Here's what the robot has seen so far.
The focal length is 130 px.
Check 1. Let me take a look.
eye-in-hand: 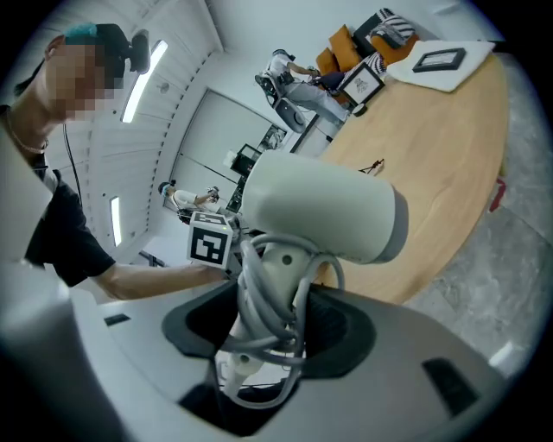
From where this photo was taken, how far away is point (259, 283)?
0.07 meters
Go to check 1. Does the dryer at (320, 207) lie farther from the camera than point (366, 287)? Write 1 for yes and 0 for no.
0
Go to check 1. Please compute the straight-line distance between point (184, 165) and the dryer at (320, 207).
3.66 meters
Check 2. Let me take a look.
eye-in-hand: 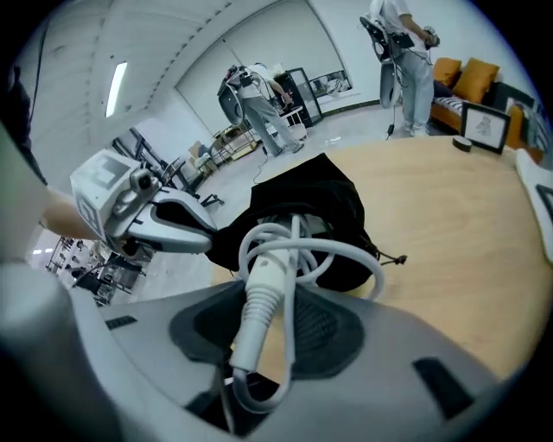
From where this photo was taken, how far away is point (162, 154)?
3.34 meters
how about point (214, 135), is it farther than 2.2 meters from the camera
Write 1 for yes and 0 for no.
1
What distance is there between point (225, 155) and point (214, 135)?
0.63 meters
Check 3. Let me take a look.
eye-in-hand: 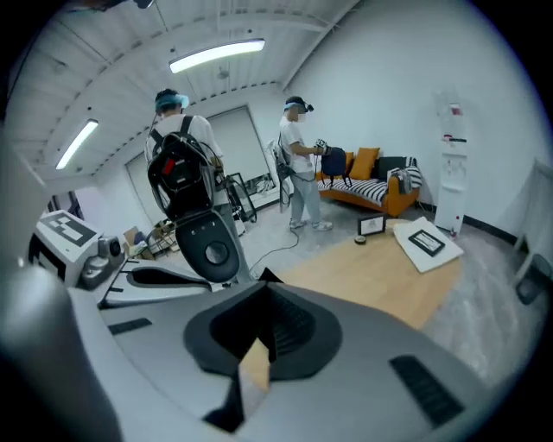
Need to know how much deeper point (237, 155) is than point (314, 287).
2.26 meters
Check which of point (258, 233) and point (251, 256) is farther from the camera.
point (258, 233)
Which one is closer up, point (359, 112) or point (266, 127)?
point (359, 112)
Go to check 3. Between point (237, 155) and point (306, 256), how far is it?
2.58 meters
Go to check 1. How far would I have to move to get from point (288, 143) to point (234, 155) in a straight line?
1.20 meters
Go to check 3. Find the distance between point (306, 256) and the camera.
1.23 meters
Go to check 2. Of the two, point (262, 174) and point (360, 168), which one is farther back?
point (262, 174)
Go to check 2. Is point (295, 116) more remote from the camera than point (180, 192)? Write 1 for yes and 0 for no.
1
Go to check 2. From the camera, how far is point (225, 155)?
3.13 meters
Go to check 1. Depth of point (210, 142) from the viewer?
2.56 meters
